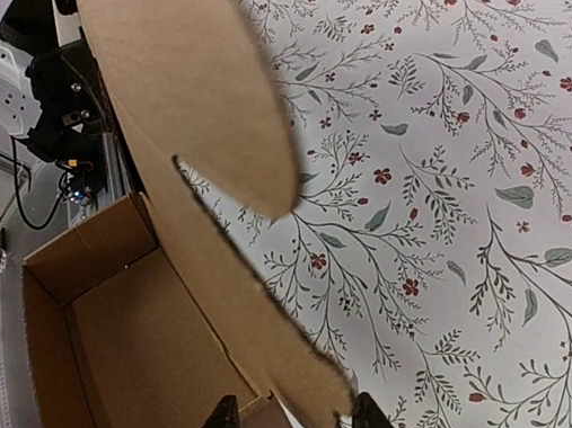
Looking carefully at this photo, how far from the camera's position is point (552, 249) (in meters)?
0.242

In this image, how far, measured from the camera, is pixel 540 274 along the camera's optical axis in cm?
24.2

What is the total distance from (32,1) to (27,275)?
8.74 inches

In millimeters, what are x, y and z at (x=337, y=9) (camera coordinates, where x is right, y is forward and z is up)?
(67, 451, 267)

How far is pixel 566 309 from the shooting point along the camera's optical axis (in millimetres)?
222

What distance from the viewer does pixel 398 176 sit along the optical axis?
1.087 ft

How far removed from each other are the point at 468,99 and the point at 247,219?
251mm

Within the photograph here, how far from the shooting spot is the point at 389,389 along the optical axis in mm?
271

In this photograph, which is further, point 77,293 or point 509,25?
point 509,25

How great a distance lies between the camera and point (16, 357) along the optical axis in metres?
0.583

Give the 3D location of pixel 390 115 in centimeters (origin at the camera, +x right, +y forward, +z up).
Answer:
(10.2, 35.7, 9.6)

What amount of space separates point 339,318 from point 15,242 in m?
0.791

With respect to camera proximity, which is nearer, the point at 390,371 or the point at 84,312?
the point at 84,312

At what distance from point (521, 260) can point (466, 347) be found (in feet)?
0.255

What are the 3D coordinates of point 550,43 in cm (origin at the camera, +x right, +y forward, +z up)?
(25.8, 29.0, 16.7)

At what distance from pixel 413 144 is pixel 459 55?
0.113m

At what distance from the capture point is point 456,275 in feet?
0.908

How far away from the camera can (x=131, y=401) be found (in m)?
0.181

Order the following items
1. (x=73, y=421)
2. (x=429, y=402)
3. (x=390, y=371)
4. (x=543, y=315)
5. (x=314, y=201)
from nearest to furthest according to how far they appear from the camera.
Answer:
1. (x=73, y=421)
2. (x=543, y=315)
3. (x=429, y=402)
4. (x=390, y=371)
5. (x=314, y=201)

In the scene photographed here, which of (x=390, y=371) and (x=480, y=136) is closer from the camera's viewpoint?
(x=390, y=371)

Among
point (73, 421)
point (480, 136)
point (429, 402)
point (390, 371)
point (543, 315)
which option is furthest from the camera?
point (480, 136)

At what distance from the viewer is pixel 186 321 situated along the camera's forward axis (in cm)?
21.8

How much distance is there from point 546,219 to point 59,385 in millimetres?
345
